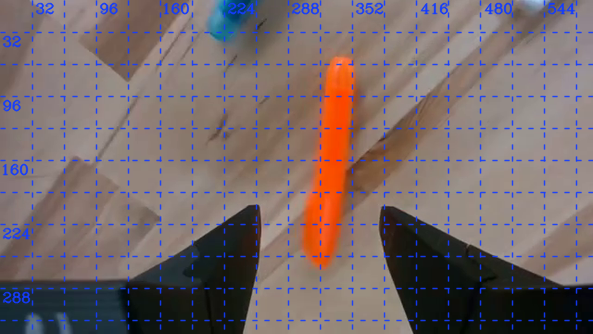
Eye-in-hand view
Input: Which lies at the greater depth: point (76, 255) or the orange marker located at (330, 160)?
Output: point (76, 255)
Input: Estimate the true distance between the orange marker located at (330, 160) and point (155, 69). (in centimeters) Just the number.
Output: 7.6
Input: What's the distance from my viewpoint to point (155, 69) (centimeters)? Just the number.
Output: 11.4
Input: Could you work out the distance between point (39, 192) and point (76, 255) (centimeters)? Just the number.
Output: 3.4
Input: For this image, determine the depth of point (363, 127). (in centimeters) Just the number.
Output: 12.5
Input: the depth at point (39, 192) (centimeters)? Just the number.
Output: 12.9
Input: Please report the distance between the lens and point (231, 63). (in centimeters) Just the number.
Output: 11.4
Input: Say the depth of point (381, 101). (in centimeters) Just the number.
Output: 12.1
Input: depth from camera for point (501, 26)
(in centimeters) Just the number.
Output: 11.3
